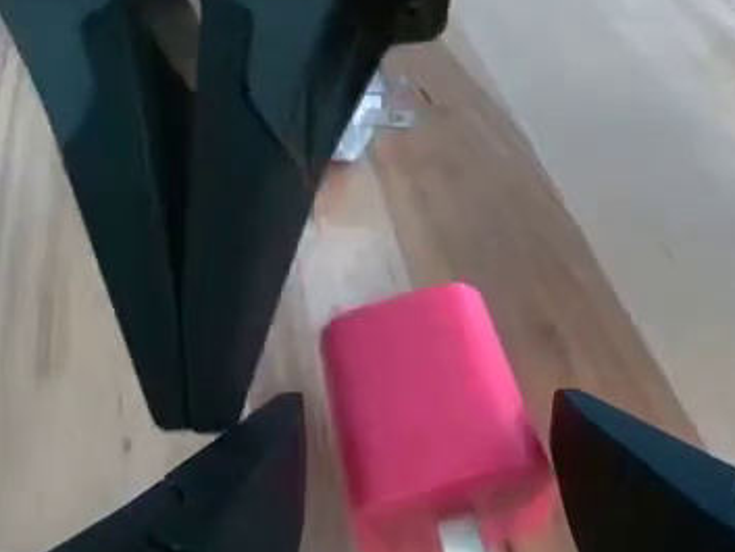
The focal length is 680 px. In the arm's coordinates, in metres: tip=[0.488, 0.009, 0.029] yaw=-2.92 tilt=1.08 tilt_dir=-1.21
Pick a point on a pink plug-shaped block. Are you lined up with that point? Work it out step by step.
Pink plug-shaped block: pixel (425, 415)
Spot straight below the gripper: (442, 414)
Offset right in the picture ≈ -0.002 m
Offset up in the picture ≈ -0.002 m
Picture right, in the arm's axes = (cos(yaw), sin(yaw)) = (cos(-2.92), sin(-2.92)) = (-0.976, -0.220)
Picture up, in the arm's axes = (-sin(yaw), cos(yaw)) = (0.220, -0.976)
Move = offset right × picture right + offset up × picture up = -0.002 × (-0.976, -0.220) + (-0.002) × (0.220, -0.976) = (0.002, 0.002) m
New position = tip + move = (0.488, 0.009) + (0.002, 0.002) = (0.490, 0.011) m
Length of the move = √(0.002² + 0.002²) = 0.003 m
Lined up (within 0.02 m)? 0.003 < 0.02, so yes
